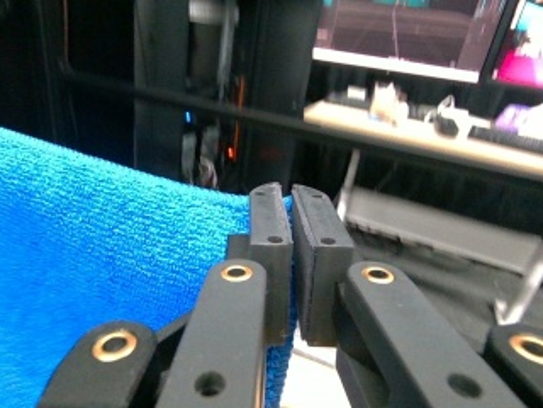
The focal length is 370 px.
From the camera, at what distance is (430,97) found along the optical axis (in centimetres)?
159.2

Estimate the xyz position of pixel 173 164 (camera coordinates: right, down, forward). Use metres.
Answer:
(-0.408, -0.166, 1.523)

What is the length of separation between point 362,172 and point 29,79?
142.0 cm

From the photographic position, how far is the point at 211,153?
1.936 m

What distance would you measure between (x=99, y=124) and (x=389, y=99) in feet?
3.439

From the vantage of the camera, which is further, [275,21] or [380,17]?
[275,21]

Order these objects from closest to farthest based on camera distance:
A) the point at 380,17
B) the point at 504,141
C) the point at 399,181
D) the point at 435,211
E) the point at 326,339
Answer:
the point at 326,339 → the point at 504,141 → the point at 380,17 → the point at 435,211 → the point at 399,181

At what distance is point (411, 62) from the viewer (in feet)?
4.304

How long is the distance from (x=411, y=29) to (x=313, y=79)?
60.9 centimetres

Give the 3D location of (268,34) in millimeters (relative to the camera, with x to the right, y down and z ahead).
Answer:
(-14, -790, 1720)

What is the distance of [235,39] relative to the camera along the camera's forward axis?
1.848m

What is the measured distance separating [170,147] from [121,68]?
0.340 meters

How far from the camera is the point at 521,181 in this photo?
81.4 cm

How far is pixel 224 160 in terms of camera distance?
6.657 ft

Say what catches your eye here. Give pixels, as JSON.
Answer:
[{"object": "cloth", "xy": [41, 272]}]

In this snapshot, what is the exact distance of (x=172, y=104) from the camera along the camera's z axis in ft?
3.497

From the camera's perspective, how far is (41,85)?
1215mm

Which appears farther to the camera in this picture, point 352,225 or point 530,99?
point 352,225
